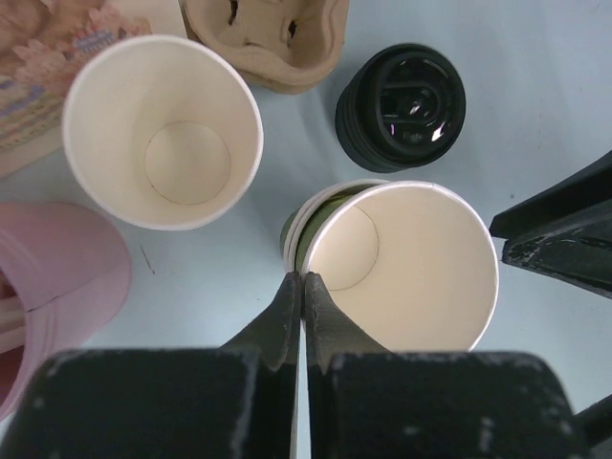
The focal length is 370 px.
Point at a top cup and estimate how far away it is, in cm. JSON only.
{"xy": [411, 258], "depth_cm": 20.4}
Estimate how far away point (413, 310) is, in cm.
19.5
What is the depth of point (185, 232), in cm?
29.8
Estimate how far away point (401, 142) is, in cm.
26.5
